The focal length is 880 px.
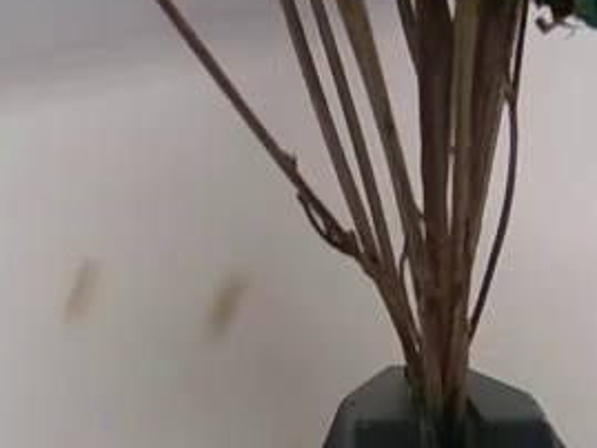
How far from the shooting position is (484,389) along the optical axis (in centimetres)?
8.4

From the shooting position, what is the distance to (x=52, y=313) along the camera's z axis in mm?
235

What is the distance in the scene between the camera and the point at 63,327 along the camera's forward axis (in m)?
0.233

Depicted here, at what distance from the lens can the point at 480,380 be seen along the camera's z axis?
0.087 m

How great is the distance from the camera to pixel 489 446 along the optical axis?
74 mm
